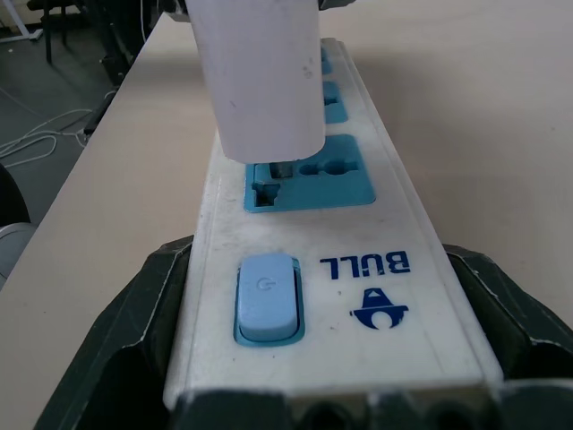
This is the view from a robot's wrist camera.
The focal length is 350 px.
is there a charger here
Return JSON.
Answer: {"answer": true}
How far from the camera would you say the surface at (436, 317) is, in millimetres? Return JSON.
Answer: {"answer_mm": 63}
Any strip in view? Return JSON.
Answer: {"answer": true}
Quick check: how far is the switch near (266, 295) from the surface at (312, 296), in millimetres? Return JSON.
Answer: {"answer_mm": 9}
